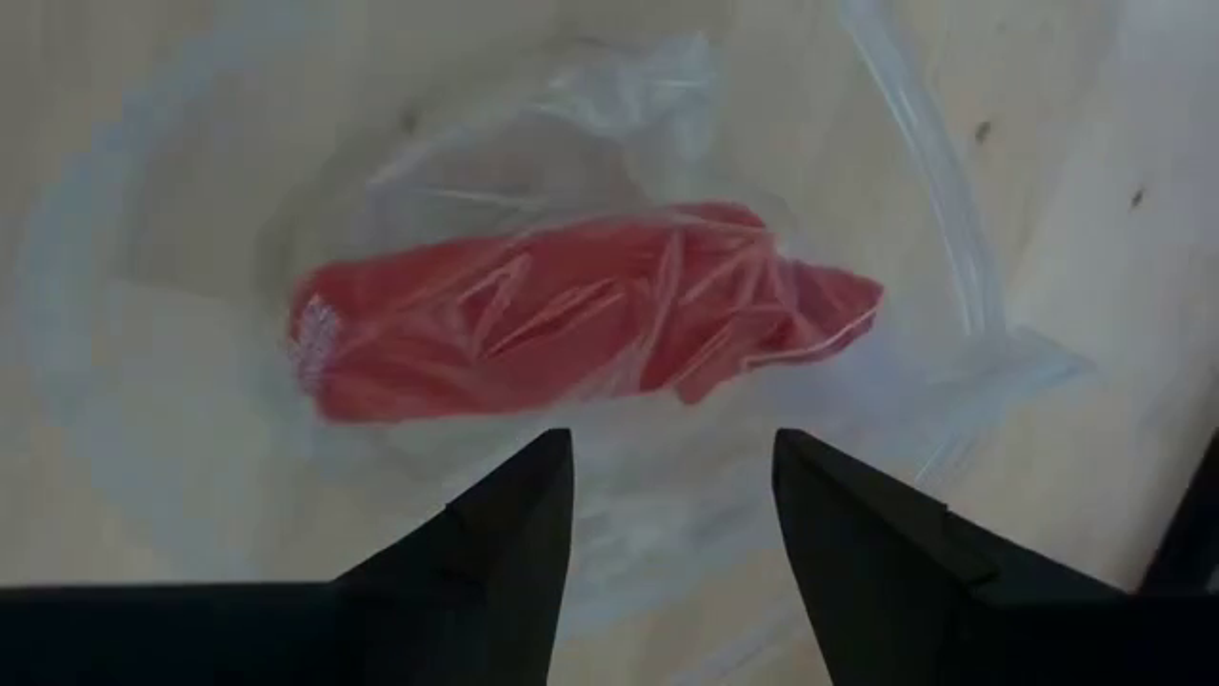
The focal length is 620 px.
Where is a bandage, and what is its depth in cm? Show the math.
Pixel: (572, 315)
Endpoints: (296, 361), (866, 278)
Apparent span = sqrt((866 - 296)^2 + (361 - 278)^2) = 576 px
True span: about 16.6 cm
Depth = focal length * true span / apparent span = 620 * 16.6 / 576 = 17.9 cm
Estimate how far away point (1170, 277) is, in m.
0.231
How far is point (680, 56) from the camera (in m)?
0.172
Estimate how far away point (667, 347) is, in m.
0.172
